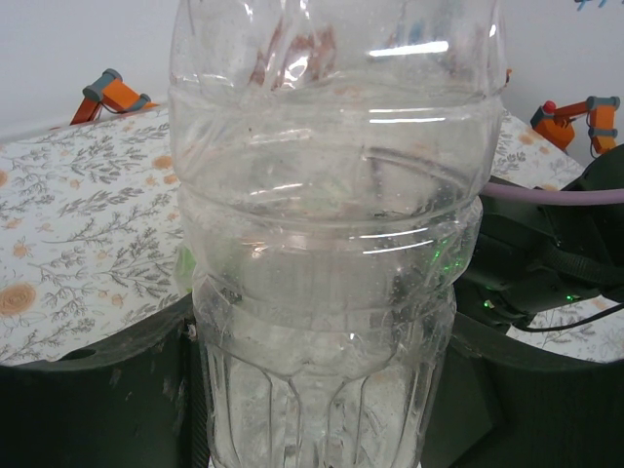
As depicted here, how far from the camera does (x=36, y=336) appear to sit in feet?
1.300

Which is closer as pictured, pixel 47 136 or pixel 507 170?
pixel 47 136

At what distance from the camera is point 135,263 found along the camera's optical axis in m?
0.462

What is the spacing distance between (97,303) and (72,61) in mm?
381

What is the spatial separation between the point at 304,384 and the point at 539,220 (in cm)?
20.8

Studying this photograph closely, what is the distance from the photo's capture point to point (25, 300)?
0.418m

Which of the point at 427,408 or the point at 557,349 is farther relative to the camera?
the point at 557,349

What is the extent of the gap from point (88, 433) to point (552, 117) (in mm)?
929

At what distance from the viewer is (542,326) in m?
0.475

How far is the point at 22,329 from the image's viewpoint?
400 millimetres

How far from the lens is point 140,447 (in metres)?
0.074

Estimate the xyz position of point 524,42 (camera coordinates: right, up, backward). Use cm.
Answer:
(43.9, 39.1, -76.9)

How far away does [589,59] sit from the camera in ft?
2.246

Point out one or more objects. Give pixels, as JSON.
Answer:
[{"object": "clear bottle", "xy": [331, 244]}]

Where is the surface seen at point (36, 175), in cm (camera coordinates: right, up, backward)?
(-37.9, 8.2, -52.7)

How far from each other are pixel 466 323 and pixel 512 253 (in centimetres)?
16.7

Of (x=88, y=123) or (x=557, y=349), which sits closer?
(x=557, y=349)

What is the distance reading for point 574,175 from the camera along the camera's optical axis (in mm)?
668
